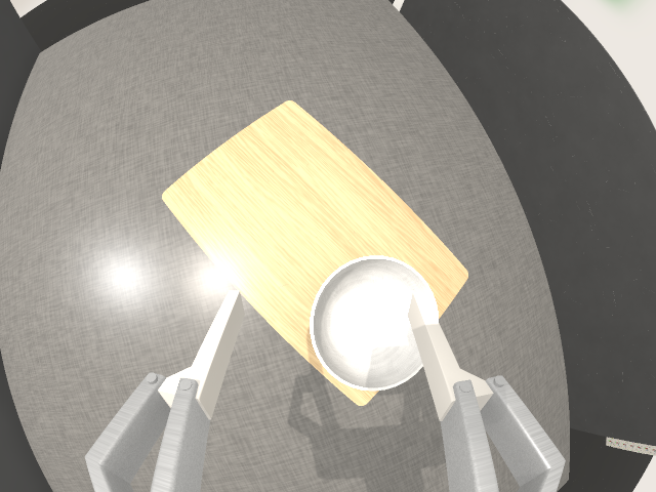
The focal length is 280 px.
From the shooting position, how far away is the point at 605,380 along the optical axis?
0.368 meters

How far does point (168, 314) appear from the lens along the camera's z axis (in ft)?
0.911

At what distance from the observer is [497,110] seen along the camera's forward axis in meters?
0.538

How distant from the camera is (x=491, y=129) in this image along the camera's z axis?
58.1 cm

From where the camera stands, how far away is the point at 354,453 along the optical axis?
0.274m

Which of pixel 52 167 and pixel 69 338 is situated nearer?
pixel 69 338

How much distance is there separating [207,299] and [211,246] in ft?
0.198

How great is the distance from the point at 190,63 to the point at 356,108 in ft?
0.947

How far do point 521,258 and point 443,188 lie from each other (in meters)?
0.176

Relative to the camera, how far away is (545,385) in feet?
1.098

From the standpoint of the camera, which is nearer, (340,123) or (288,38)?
(340,123)

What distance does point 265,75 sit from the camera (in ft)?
1.224

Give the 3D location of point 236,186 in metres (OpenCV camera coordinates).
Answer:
(-0.110, -0.072, 0.322)

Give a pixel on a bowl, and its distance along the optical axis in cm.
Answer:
(368, 323), 30.7 cm

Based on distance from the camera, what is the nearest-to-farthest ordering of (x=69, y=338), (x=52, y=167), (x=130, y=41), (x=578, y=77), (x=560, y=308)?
1. (x=69, y=338)
2. (x=52, y=167)
3. (x=578, y=77)
4. (x=130, y=41)
5. (x=560, y=308)

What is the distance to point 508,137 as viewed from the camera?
53.8cm

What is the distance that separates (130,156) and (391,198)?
1.186 feet

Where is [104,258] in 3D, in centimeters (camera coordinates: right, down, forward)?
(-28.0, 1.6, 27.5)
